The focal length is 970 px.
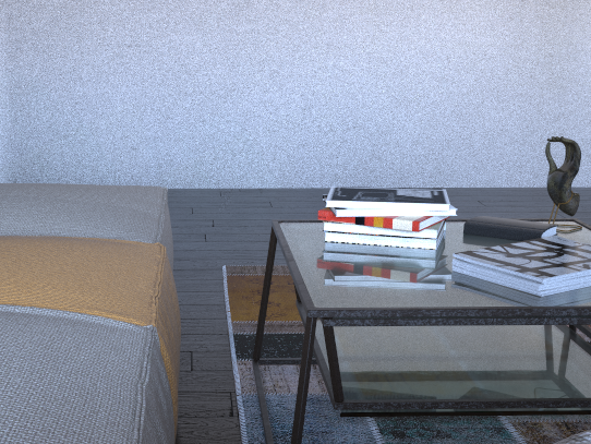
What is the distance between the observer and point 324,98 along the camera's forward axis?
521cm

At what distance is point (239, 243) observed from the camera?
3.94 metres

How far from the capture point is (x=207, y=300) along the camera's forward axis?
3.13m

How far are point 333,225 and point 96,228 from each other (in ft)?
2.18

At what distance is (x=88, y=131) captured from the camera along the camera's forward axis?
16.8ft

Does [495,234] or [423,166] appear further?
[423,166]

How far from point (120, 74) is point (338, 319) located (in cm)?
366

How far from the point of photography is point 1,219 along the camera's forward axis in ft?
8.10

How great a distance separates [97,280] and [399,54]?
3.60 m

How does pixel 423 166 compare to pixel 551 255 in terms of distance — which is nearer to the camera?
pixel 551 255

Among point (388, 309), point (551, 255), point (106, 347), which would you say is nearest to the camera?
point (106, 347)

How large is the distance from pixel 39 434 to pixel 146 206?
1671 mm

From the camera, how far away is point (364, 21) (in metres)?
5.15

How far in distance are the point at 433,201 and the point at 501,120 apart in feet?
10.9

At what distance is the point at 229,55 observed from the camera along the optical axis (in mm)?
5108

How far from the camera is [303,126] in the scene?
523 centimetres

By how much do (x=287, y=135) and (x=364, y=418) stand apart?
3165 mm

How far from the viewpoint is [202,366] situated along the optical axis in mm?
2532

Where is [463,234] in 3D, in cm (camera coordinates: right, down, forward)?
(39, 3, 227)

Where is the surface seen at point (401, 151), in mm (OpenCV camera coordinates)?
(572, -384, 5311)

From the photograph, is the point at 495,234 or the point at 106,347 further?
the point at 495,234

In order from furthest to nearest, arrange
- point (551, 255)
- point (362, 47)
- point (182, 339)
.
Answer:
point (362, 47)
point (182, 339)
point (551, 255)

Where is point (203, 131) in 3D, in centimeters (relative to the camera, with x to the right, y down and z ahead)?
(-50, -49, 518)
